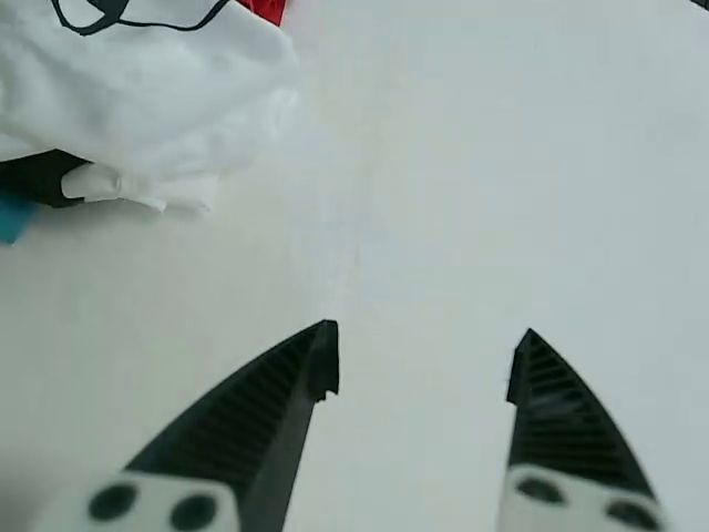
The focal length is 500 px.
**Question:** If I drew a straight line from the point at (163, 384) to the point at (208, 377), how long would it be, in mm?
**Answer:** ~23 mm

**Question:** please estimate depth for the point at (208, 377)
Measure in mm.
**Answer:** About 278 mm.

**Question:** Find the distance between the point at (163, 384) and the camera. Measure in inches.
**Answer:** I'd say 10.7 in.

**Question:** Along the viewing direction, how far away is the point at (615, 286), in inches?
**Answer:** About 14.6 in.

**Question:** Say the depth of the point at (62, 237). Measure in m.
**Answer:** Close to 0.264 m.

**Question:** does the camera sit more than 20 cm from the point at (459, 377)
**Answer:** yep

